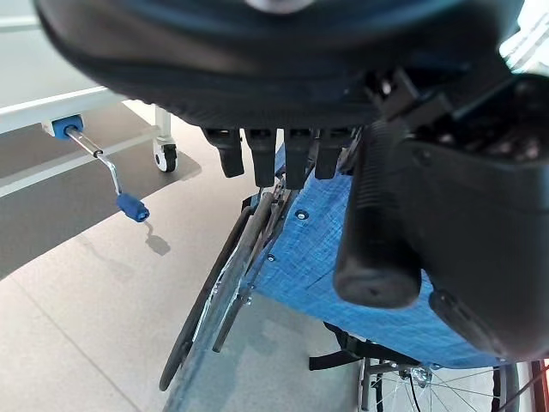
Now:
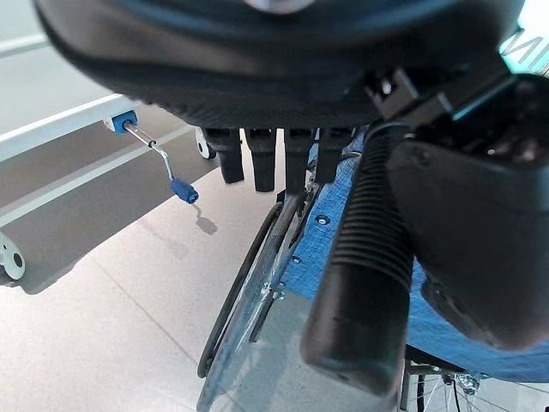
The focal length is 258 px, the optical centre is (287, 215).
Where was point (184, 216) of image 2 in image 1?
[132, 234]
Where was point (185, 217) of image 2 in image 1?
[133, 235]
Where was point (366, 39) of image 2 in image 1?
on the gripper
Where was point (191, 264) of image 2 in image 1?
[137, 289]
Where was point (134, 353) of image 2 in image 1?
[58, 395]
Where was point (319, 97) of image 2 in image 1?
on the gripper
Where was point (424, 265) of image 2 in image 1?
on the gripper
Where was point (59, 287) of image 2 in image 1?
out of view
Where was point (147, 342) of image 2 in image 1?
[75, 382]
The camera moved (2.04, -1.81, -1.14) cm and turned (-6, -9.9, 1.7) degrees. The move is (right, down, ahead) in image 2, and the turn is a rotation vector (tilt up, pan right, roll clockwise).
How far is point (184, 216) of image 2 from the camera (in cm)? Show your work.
In image 1: (132, 234)
Lens distortion: small
Without the rotation = (132, 234) rotated by (6, 9.9, -1.7) degrees = (188, 210)
Shift in y = 210 − 216 = -6 px, too small to triangulate
Depth ≈ 96.8 cm
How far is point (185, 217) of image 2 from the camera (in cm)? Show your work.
In image 1: (133, 235)
Lens distortion: small
Without the rotation = (133, 235) rotated by (6, 9.9, -1.7) degrees = (189, 211)
Shift in y = 211 − 217 = -6 px, too small to triangulate
Depth ≈ 96.6 cm
